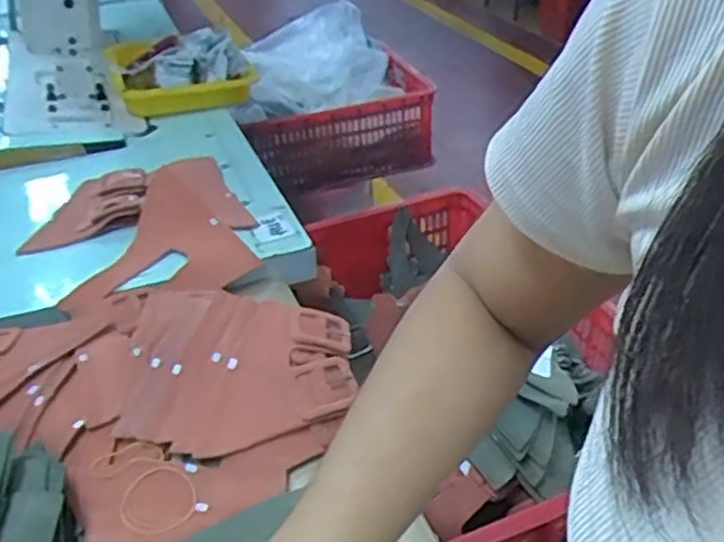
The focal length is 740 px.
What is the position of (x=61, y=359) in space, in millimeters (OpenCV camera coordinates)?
(-240, 71, 589)

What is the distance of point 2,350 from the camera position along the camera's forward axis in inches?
23.72

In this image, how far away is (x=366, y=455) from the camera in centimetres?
34.6

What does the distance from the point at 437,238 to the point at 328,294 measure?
236 millimetres

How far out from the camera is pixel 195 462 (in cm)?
52.5

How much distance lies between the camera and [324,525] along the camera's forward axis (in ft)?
1.066

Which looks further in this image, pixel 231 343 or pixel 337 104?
pixel 337 104

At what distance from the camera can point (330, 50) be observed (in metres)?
1.599

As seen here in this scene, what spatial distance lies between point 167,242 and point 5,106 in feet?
1.468

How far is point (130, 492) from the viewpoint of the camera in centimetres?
50.1

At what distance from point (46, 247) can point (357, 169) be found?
3.088 ft

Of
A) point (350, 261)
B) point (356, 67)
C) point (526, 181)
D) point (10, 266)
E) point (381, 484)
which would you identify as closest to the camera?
point (526, 181)

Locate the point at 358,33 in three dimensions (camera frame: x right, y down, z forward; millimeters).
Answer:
(-8, -536, 1662)

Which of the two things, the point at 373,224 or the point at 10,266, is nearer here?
the point at 10,266

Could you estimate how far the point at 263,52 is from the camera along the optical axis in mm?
1562

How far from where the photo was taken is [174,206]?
0.743 metres

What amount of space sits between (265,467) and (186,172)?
395 millimetres

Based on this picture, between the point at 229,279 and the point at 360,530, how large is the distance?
0.403 metres

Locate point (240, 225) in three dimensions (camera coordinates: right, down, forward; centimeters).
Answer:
(-12.4, -4.6, 75.1)

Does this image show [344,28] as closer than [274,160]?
No

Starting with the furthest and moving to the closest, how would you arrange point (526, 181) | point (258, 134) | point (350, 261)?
point (258, 134) > point (350, 261) > point (526, 181)

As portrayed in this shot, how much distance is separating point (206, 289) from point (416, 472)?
0.369 meters

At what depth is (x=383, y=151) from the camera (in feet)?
5.244
